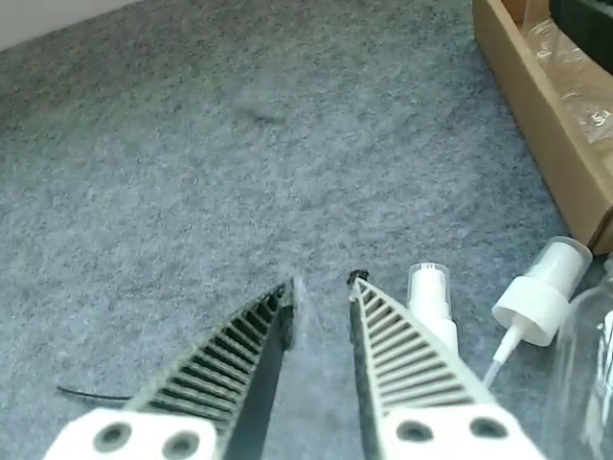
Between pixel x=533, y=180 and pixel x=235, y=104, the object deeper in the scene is pixel x=235, y=104.
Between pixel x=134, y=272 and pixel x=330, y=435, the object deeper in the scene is pixel x=134, y=272.
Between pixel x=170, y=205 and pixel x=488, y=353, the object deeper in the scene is pixel x=170, y=205.
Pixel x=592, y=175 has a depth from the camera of 15.5 centimeters.
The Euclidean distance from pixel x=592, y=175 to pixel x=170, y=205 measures 21.9 centimeters.
